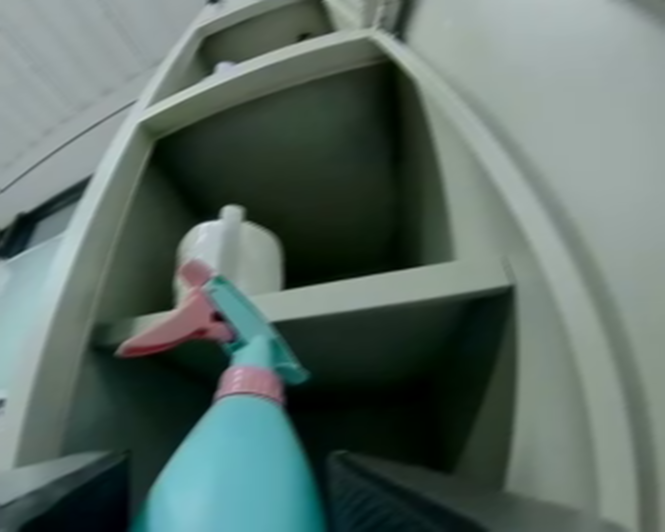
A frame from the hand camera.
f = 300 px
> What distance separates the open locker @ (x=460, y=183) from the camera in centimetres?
Around 22.4 centimetres.
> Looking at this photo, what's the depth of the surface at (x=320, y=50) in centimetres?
Roughly 25.3 centimetres from the viewpoint.
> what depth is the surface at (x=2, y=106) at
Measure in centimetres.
Approximately 136.6 centimetres.
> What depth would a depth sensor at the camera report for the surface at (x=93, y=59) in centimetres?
About 149.4 centimetres from the camera.
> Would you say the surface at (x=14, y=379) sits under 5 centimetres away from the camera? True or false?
false
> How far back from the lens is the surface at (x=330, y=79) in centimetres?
The depth is 29.0 centimetres.
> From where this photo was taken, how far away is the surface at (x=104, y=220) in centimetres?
It's about 18.1 centimetres away.
